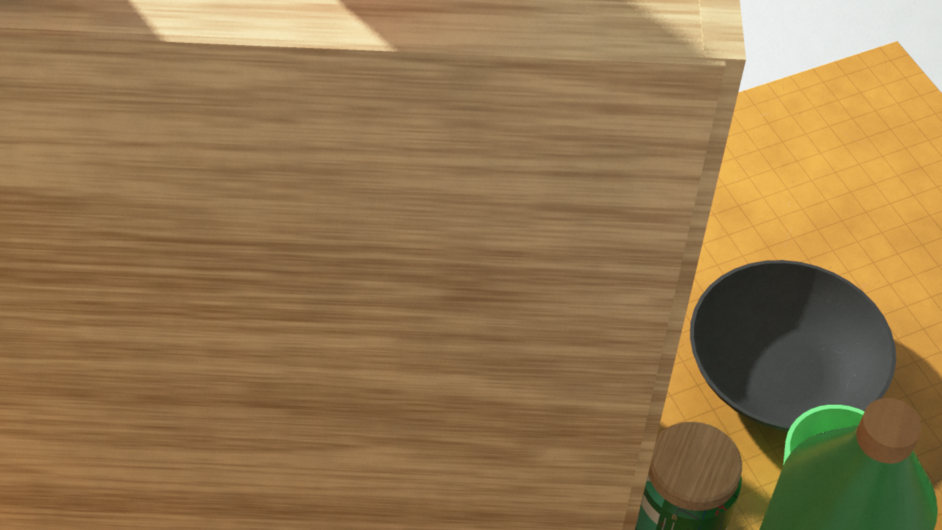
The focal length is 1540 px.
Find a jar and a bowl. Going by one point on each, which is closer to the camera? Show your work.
Jar: pixel (691, 480), depth ≈ 99.8 cm
Bowl: pixel (790, 341), depth ≈ 120.1 cm
Comparison: 99.8 < 120.1
Answer: jar
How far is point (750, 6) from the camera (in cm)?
231.3
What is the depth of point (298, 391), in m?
0.839
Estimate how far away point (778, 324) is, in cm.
120.9
